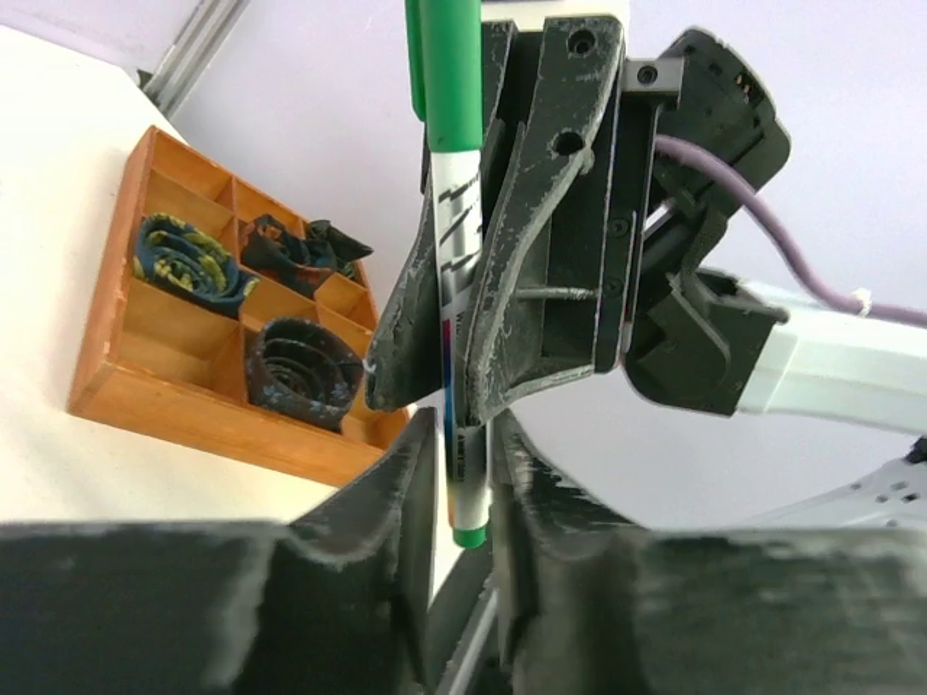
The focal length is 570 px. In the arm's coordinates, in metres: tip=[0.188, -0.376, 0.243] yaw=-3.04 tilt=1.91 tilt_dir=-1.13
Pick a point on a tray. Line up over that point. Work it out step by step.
Tray: pixel (162, 401)
Where the gripper would land: (463, 419)
Gap right in the image ≈ -0.074 m
Gap up in the image ≈ 0.176 m
Image right, in the arm's axes = (cos(yaw), sin(yaw)) = (cos(-3.04), sin(-3.04)) = (-0.995, -0.101)
Image up, in the arm's axes = (-sin(yaw), cos(yaw)) = (0.101, -0.995)
Move = gap right × image right + gap up × image up = -0.074 × (-0.995, -0.101) + 0.176 × (0.101, -0.995) = (0.091, -0.168) m
Target = tip + move = (0.188, -0.376) + (0.091, -0.168) = (0.279, -0.544) m
Length of the move = √(0.091² + (-0.168)²) = 0.191 m
Already lined up (within 0.02 m)? 0.191 ≥ 0.02, so no
